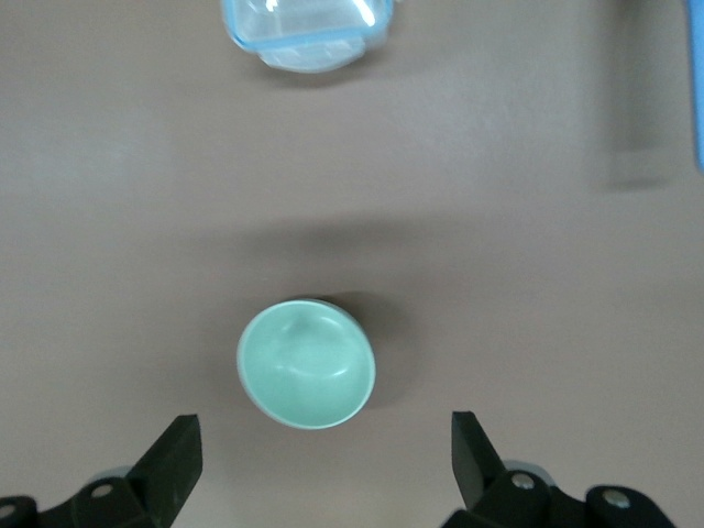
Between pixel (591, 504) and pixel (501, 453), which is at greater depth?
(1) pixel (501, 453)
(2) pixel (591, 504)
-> 1
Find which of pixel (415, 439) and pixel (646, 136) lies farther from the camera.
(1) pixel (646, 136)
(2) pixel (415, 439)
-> 2
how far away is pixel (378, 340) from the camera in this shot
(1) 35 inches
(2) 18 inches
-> 2
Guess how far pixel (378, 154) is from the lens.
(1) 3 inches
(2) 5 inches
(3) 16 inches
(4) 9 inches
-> 3
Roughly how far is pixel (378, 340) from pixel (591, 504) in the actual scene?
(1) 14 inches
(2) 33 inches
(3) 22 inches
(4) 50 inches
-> 1
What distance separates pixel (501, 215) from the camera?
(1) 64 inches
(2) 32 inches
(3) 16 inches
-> 3
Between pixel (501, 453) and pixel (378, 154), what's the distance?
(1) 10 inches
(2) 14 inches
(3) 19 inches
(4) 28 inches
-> 2
